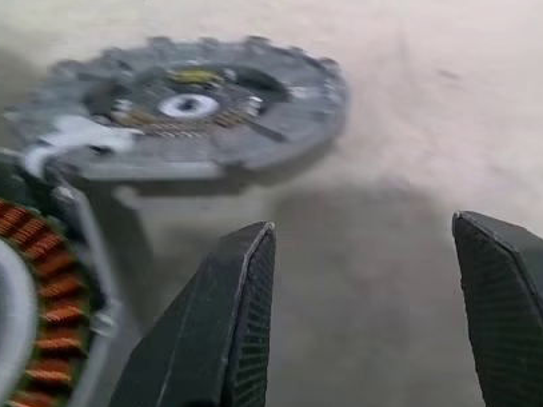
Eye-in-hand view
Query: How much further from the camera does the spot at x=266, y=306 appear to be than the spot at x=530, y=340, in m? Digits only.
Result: 0.022
